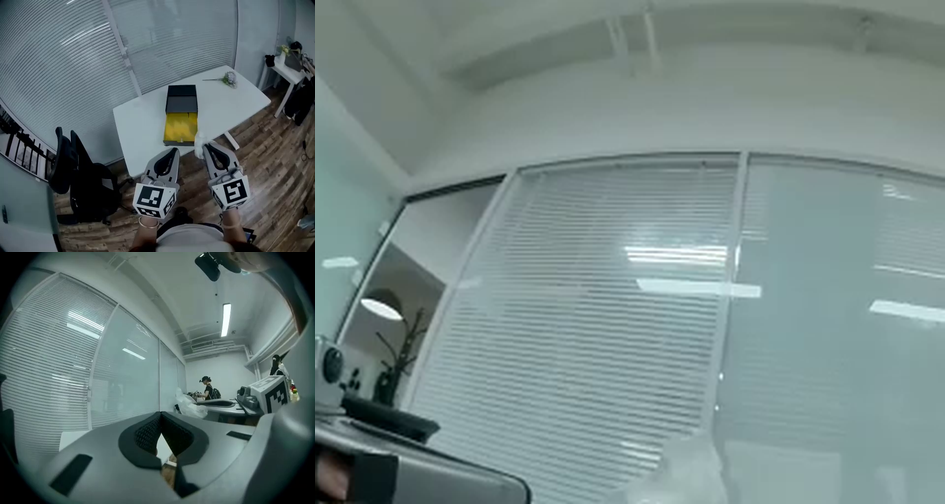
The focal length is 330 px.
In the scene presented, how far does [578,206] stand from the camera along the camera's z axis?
1425mm

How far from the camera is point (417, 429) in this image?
0.539 m

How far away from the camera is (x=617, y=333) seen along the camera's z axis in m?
0.995

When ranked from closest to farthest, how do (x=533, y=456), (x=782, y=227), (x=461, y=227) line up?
(x=533, y=456) < (x=782, y=227) < (x=461, y=227)

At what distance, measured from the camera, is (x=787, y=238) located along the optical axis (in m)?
1.037

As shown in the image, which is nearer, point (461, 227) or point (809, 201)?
point (809, 201)

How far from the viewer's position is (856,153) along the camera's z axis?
1193 mm

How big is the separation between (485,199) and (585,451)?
139.2cm

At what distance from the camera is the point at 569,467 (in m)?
0.775

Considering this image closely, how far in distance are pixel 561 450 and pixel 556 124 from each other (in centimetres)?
161.6

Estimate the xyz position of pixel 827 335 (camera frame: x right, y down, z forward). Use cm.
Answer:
(54.2, 20.6, 79.6)

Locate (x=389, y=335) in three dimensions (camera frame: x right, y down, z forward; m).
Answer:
(-1.469, 0.398, 1.831)

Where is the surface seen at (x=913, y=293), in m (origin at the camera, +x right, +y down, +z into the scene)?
(0.844, 0.069, 0.792)

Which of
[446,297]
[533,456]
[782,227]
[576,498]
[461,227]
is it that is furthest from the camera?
[461,227]

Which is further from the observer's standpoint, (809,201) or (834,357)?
(809,201)

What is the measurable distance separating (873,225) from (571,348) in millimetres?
1086

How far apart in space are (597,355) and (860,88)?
70.67 inches

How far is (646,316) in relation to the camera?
1004 mm

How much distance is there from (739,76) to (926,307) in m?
1.499

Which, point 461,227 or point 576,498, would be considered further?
point 461,227

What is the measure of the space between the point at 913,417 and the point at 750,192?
923 millimetres

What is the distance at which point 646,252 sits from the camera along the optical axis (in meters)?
1.164

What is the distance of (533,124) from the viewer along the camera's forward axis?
1949 millimetres
